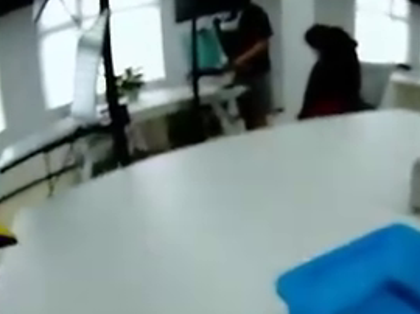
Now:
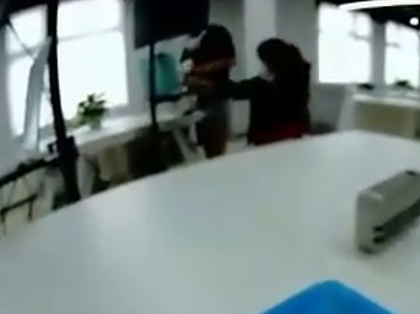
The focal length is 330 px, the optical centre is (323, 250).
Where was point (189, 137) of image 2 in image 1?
[228, 111]
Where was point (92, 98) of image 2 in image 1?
[130, 72]
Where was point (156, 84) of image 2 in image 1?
[198, 58]
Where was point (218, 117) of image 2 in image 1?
[259, 92]
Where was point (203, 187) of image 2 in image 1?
[260, 152]
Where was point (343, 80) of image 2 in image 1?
[380, 60]
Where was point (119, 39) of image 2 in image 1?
[155, 14]
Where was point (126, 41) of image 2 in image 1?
[164, 16]
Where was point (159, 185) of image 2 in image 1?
[211, 151]
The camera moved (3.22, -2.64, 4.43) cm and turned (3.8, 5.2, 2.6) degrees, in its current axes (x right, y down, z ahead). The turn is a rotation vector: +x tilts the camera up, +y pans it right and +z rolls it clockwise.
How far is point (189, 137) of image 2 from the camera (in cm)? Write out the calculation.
Same point in image 1: (228, 111)
Lens distortion: too large to triangulate
Depth ~ 205.7 cm
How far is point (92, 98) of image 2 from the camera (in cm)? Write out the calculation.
Same point in image 1: (130, 72)
Lens distortion: too large to triangulate
Depth ~ 216.4 cm
